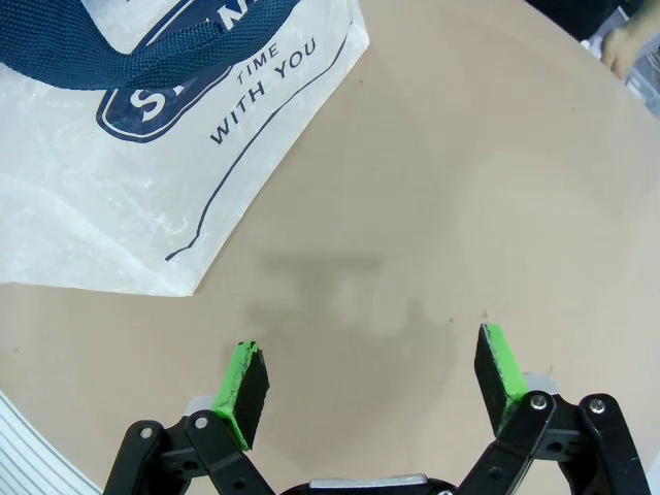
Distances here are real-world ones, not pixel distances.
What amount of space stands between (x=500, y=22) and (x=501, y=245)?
0.219 meters

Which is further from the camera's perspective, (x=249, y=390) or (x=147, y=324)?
(x=147, y=324)

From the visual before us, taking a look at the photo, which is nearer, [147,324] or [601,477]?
[601,477]

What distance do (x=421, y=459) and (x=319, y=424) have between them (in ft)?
0.266

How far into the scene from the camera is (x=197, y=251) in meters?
0.221

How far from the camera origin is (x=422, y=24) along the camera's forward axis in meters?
0.272

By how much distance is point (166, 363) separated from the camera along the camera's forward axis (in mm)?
236

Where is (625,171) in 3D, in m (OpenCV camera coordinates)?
(0.284, -0.082, 0.274)

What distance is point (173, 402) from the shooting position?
233mm

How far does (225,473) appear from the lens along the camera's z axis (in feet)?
0.247

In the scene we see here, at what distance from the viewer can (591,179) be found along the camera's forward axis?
0.269 meters

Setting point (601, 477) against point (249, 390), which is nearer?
point (601, 477)

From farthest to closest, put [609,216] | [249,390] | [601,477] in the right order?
[609,216], [249,390], [601,477]

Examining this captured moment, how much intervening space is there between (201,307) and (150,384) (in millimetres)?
70

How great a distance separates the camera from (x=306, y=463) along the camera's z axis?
0.772 feet

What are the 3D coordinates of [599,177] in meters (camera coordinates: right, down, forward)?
(0.242, -0.071, 0.270)

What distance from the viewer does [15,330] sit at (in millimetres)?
229

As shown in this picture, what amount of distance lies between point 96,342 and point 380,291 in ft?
0.693

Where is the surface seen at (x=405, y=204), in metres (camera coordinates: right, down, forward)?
(0.052, -0.036, 0.256)

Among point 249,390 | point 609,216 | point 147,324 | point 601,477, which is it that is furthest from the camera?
point 609,216

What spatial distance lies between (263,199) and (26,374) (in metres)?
0.252

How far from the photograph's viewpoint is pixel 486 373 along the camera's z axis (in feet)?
0.374

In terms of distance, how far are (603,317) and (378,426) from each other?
0.699ft
